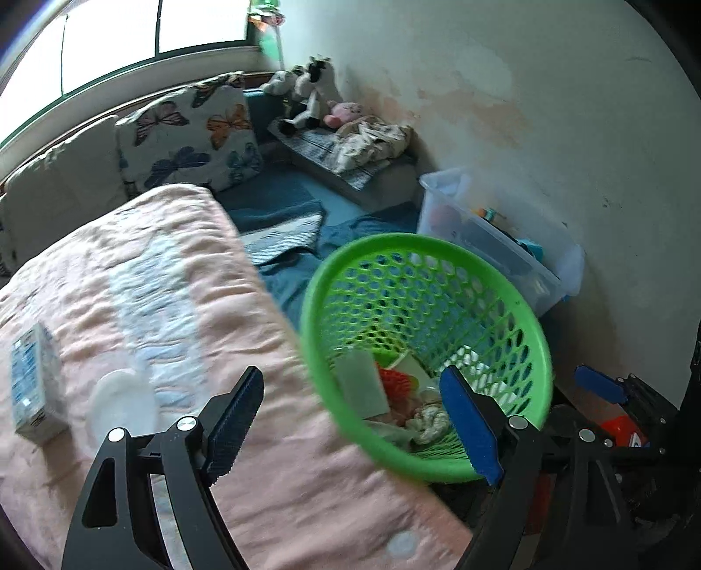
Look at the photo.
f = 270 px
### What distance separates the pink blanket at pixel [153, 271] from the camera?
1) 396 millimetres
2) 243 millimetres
2)

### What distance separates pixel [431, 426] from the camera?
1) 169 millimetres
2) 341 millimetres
2)

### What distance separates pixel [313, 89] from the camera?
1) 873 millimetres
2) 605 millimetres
1)

